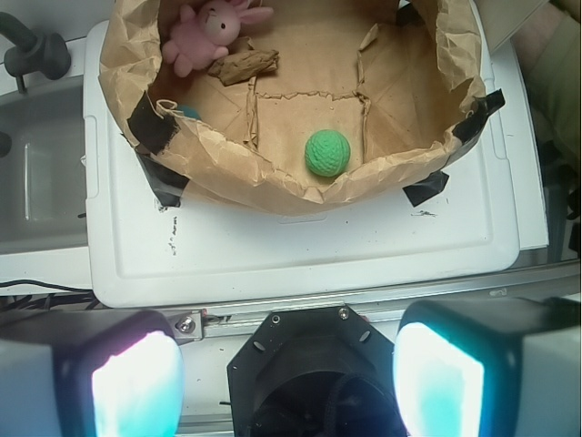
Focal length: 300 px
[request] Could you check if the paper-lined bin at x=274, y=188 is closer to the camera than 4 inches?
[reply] nope
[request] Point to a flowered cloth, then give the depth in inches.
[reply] I can't answer that: there isn't a flowered cloth in the photo.
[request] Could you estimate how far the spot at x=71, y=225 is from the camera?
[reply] 11.7 inches
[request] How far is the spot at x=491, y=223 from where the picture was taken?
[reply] 10.8 inches
